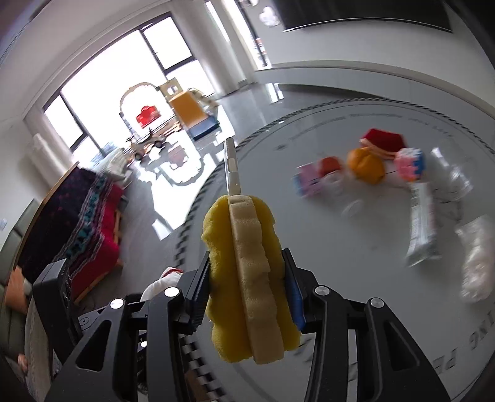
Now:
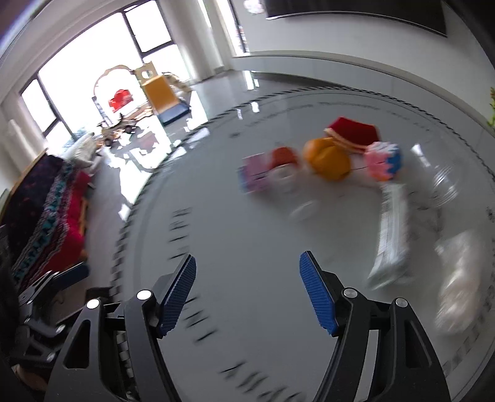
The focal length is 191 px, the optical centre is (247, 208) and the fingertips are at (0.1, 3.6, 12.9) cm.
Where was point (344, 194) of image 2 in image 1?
[381, 194]
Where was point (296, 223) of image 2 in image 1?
[346, 220]
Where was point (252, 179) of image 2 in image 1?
[308, 184]
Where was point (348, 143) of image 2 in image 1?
[381, 151]
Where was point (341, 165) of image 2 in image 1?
[377, 170]
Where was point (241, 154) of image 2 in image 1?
[291, 164]
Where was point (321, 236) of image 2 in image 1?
[367, 228]
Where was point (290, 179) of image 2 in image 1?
[338, 183]
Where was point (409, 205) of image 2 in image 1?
[433, 199]
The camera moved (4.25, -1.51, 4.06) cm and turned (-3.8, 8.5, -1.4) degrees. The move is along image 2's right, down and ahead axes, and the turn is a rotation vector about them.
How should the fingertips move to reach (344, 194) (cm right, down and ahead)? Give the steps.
Same point in image 1: (381, 194)
Lens distortion: too large to triangulate
Estimated depth ≈ 21.3 cm
Right of the camera ≈ 12.0 cm
Down from the camera ≈ -1.7 cm
Offset = (right, down, depth) - fingertips = (12.0, -1.7, 21.3) - (0.1, 3.6, 12.9) = (11.9, -5.3, 8.4) cm
Is that point where the fingertips would close? no
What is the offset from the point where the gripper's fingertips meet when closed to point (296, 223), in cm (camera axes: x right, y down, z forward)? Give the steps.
Same point in image 1: (346, 220)
Lens distortion: too large to triangulate
Estimated depth ≈ 20.8 cm
Right of the camera ≈ 5.5 cm
Down from the camera ≈ 1.6 cm
Offset = (right, down, depth) - fingertips = (5.5, 1.6, 20.8) - (0.1, 3.6, 12.9) = (5.4, -2.0, 7.9) cm
Is that point where the fingertips would close? no
